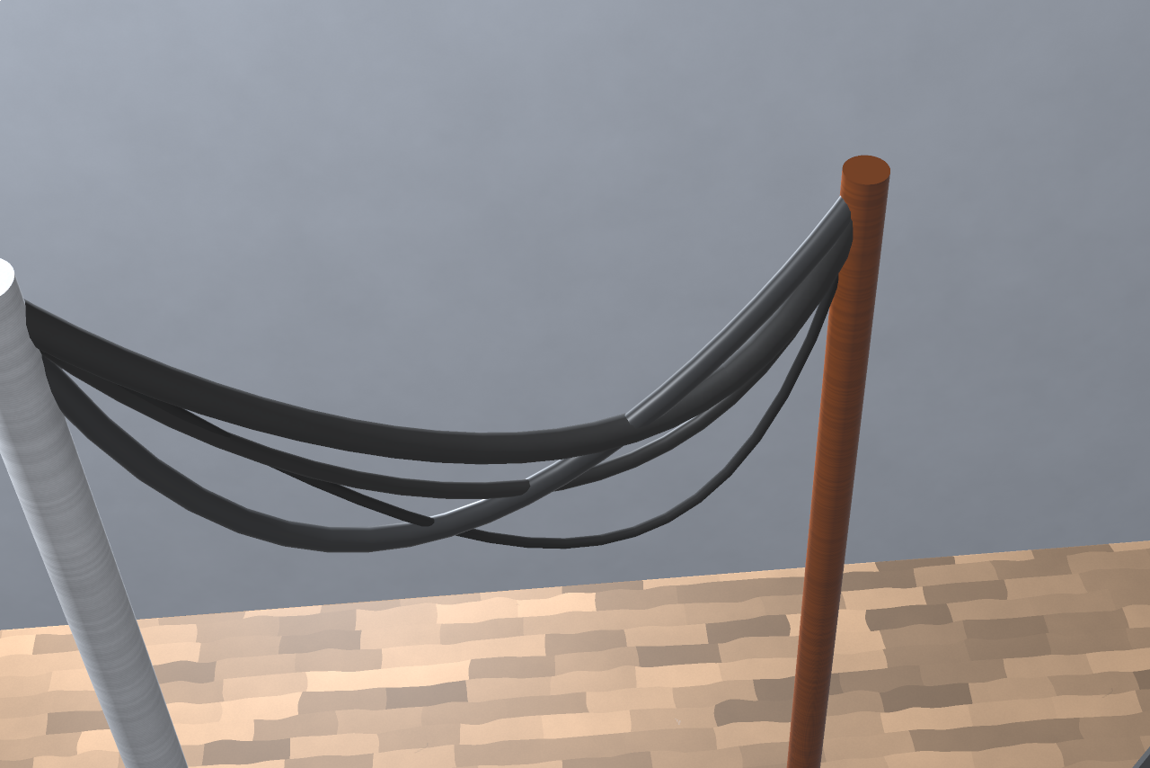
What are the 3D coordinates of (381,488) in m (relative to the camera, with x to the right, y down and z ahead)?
(-0.054, 0.029, 0.478)

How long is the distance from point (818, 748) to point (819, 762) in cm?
1.2

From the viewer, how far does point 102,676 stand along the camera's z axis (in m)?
0.48

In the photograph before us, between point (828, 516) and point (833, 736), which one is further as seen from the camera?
point (833, 736)

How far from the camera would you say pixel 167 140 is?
41.88 inches

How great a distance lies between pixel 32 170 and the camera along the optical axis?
3.518 ft

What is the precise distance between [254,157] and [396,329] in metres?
0.17

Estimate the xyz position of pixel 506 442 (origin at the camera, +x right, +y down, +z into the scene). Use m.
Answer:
(-0.019, 0.016, 0.484)

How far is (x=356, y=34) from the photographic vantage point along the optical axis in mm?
1020

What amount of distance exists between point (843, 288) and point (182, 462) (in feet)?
2.83

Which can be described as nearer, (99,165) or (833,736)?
(833,736)

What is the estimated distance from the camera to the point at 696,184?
3.666 ft

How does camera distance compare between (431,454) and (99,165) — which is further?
(99,165)

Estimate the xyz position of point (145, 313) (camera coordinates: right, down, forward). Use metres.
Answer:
(-0.290, -0.048, 1.162)

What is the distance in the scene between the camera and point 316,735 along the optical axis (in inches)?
32.96

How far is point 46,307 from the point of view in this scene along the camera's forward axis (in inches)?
45.33

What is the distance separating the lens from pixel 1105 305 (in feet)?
4.00

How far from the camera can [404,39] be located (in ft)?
3.36

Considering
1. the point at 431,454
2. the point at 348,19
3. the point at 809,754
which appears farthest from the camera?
the point at 348,19

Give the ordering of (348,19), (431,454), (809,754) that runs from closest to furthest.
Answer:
(431,454), (809,754), (348,19)

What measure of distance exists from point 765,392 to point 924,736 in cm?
46.3

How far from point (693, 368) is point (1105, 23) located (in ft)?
2.19

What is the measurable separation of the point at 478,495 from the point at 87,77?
2.075 ft
